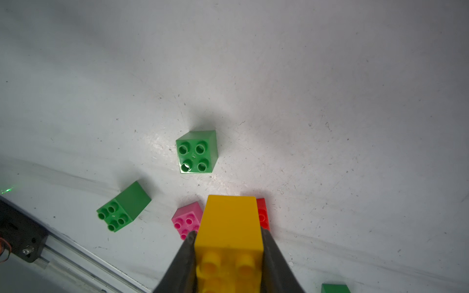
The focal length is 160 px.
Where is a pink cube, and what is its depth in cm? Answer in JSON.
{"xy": [186, 219], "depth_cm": 19.1}
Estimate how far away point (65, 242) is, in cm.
25.6
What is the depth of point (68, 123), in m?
0.200
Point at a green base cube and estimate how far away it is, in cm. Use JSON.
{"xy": [119, 212], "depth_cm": 17.9}
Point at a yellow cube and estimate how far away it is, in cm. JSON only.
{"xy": [228, 246], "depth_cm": 7.5}
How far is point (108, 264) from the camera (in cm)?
25.8
